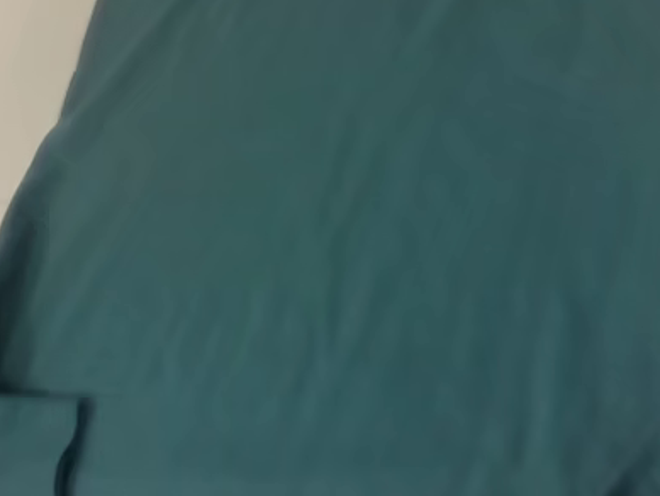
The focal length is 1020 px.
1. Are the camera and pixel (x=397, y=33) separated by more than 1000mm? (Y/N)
N
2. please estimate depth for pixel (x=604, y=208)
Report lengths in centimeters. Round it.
39cm
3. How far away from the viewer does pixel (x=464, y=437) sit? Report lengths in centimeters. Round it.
38cm
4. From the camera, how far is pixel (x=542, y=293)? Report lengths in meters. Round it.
0.39m
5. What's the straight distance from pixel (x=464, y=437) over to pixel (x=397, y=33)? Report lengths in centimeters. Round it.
22cm
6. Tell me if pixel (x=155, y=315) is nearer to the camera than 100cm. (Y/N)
Y
